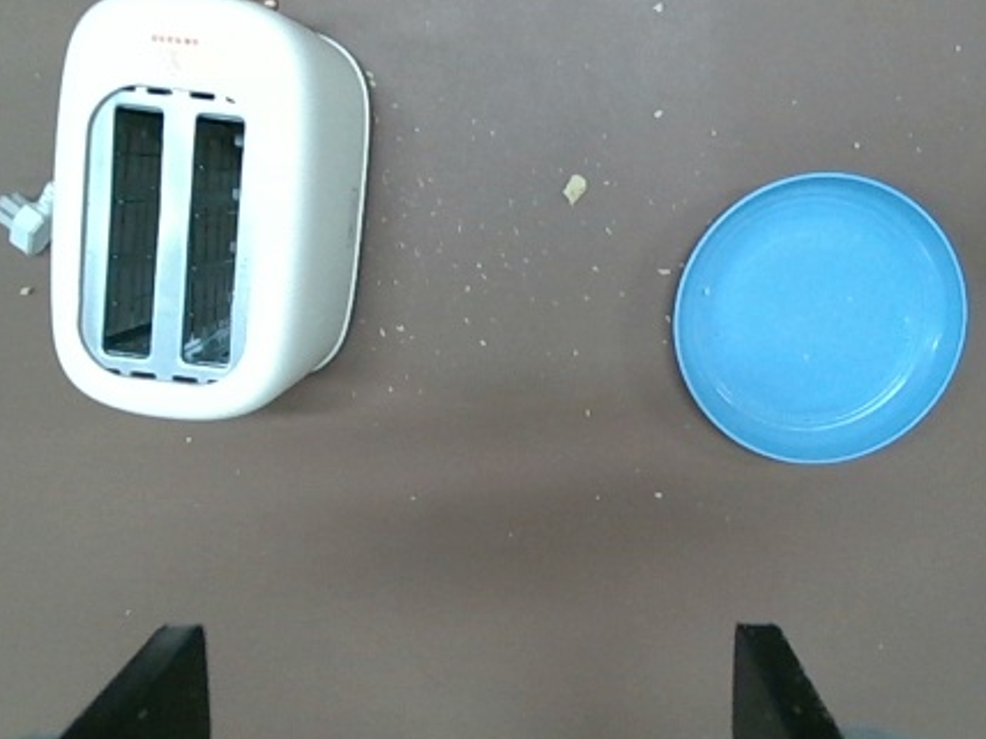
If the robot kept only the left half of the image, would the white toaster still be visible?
yes
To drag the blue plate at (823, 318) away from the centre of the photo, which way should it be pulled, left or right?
right
